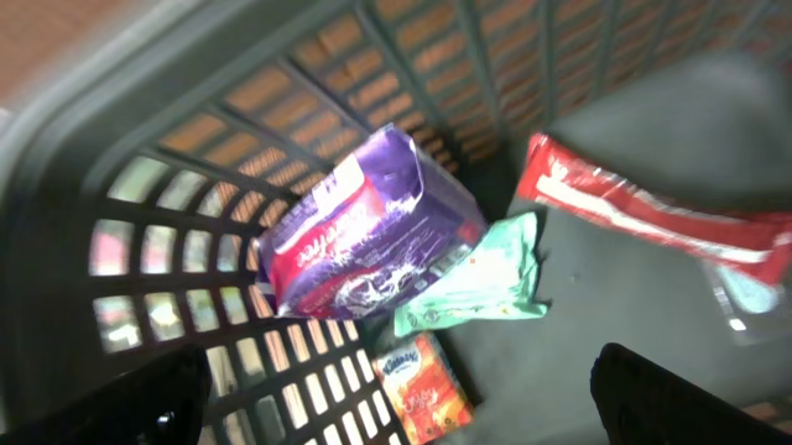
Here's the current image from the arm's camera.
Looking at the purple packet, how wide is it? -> 13.3 cm or so.
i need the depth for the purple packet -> 21.9 cm, roughly.
